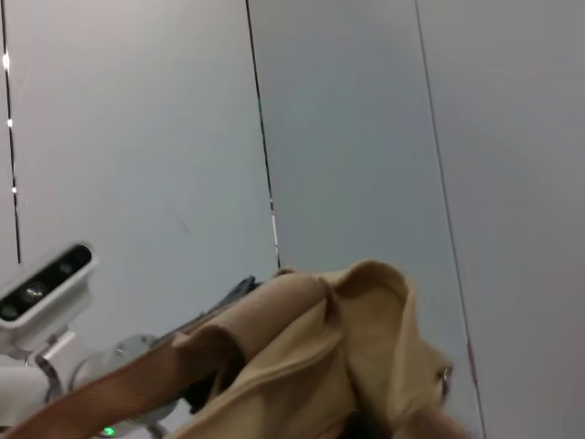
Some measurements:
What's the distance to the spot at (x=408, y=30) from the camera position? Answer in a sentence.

The distance between the lens and the spot at (x=408, y=30) is 71.1 cm.

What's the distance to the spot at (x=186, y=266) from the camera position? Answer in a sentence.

The distance between the lens and the spot at (x=186, y=266) is 89.5 cm.

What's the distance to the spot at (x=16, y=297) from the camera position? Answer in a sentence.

The distance between the lens and the spot at (x=16, y=297) is 31.4 cm.

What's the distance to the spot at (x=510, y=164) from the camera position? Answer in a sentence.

The distance between the lens and the spot at (x=510, y=164) is 59.7 cm.

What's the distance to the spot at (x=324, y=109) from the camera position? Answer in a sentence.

The distance between the lens and the spot at (x=324, y=109) is 86.1 cm.

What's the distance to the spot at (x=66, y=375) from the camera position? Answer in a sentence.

The distance between the lens and the spot at (x=66, y=375) is 33.5 cm.

